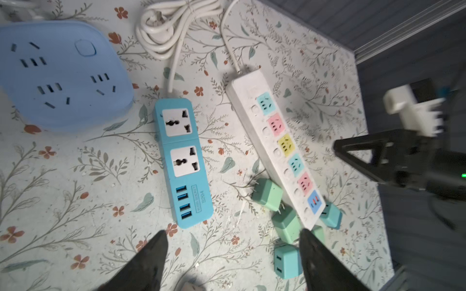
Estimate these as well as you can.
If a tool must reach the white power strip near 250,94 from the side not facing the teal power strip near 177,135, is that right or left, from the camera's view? Right
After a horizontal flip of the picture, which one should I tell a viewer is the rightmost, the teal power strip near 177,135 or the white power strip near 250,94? The teal power strip
